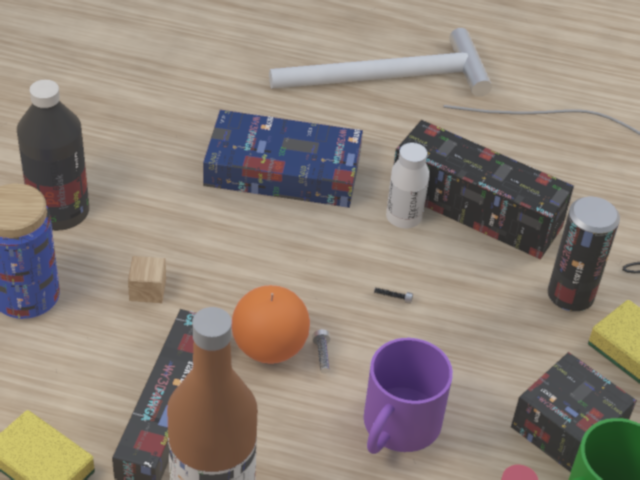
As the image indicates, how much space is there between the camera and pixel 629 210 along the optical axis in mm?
1561

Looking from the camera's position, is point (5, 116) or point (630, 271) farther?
point (5, 116)

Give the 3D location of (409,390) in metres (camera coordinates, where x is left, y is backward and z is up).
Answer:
(-0.092, -1.354, -0.155)

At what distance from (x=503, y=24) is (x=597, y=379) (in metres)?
0.65

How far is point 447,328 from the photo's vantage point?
4.656 ft

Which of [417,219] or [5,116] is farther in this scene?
[5,116]

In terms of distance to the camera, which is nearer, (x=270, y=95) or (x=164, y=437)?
(x=164, y=437)

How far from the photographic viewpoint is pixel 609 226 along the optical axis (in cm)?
135.2

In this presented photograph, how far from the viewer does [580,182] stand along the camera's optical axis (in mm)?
1590

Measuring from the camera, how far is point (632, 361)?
1371mm

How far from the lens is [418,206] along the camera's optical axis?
59.02 inches

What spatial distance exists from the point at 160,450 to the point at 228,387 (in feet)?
0.71

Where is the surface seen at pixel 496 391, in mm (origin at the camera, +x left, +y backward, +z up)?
(-184, -1364, -158)

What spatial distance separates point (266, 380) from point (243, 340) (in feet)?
0.18

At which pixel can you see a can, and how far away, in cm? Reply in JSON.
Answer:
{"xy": [583, 253], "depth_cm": 137.4}

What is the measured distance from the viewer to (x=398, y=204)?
1.50 metres

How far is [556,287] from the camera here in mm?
1430

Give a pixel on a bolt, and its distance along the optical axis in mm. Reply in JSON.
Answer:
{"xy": [322, 343], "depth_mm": 1377}

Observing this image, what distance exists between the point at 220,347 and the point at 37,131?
476mm
